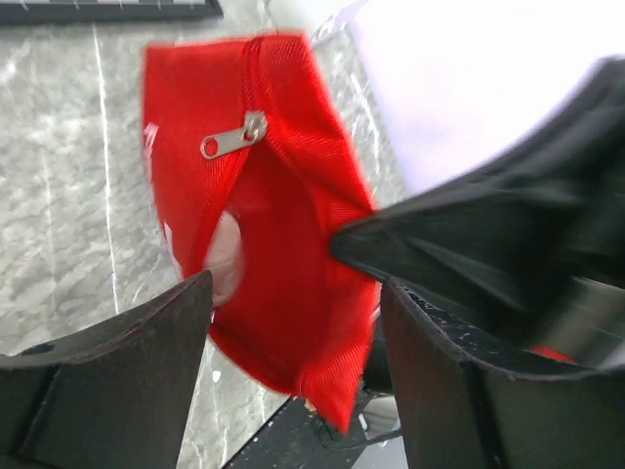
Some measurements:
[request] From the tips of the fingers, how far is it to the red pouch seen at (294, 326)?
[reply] Approximately 4.1 cm.
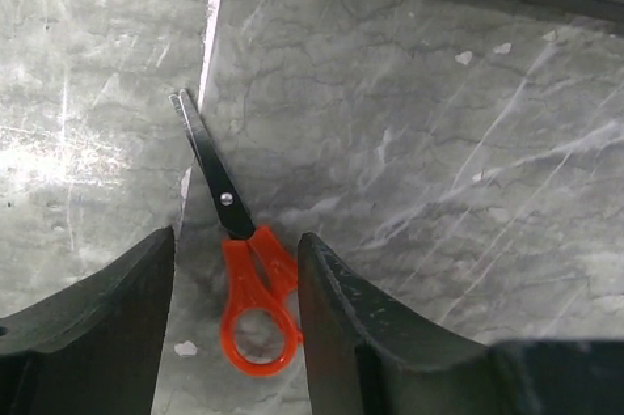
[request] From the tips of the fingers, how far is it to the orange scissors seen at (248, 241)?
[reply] Approximately 0.5 cm.
